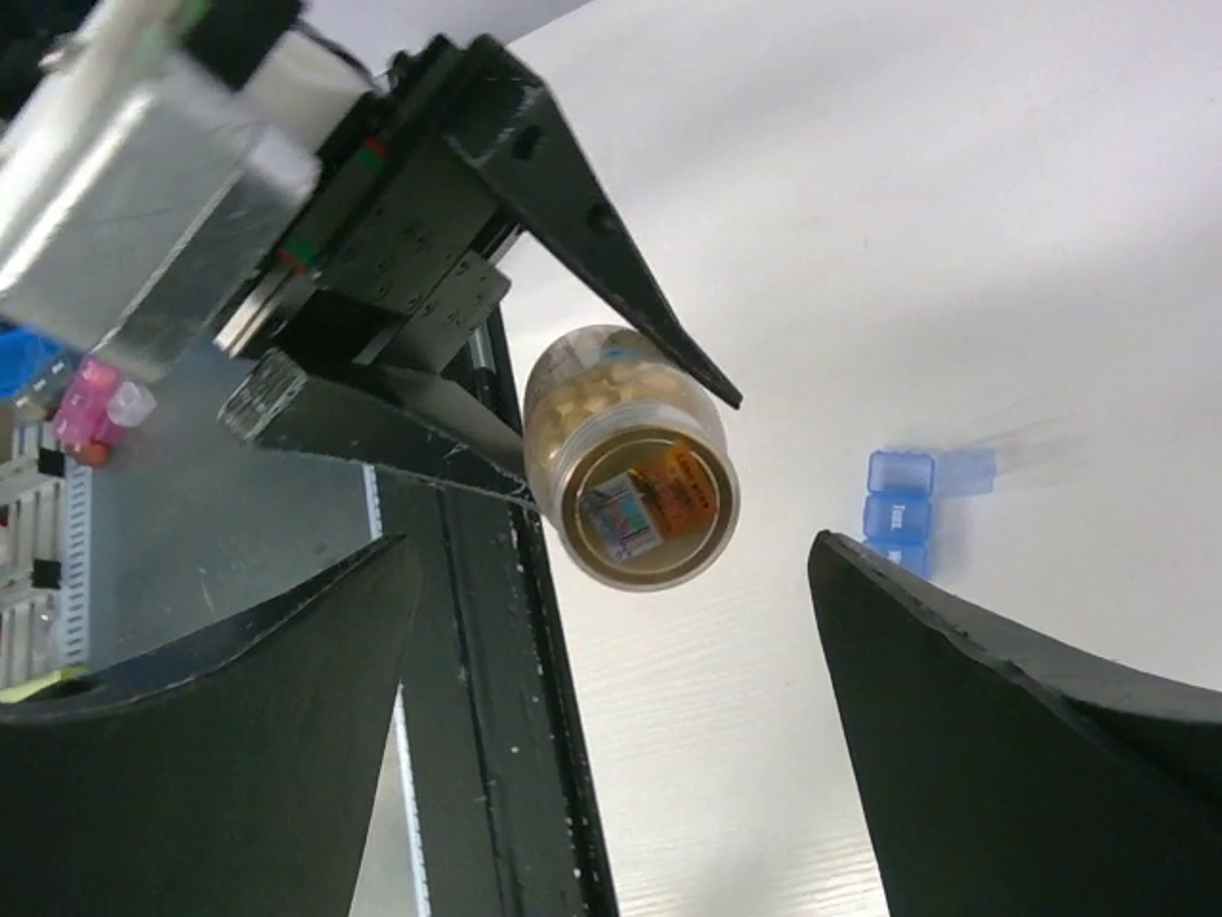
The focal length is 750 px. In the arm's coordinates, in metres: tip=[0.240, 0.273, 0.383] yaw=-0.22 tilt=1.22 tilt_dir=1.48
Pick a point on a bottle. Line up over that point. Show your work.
Bottle: at (631, 469)
Where the gripper would land: (636, 559)
Error right in the image ≈ 0.002 m
Error up in the image ≈ 0.017 m
Image right, in the arm's axes = (cos(yaw), sin(yaw)) = (cos(-0.22), sin(-0.22)) = (0.976, -0.218)
Image up, in the arm's axes = (-sin(yaw), cos(yaw)) = (0.218, 0.976)
Move = error right * image right + error up * image up = 0.002 * (0.976, -0.218) + 0.017 * (0.218, 0.976) = (0.006, 0.016) m
Target = tip + move = (0.240, 0.273) + (0.006, 0.016) = (0.246, 0.289) m
Length of the move = sqrt(0.006^2 + 0.016^2) = 0.017 m
Lined up before moving (within 0.02 m)? 0.017 < 0.02, so yes
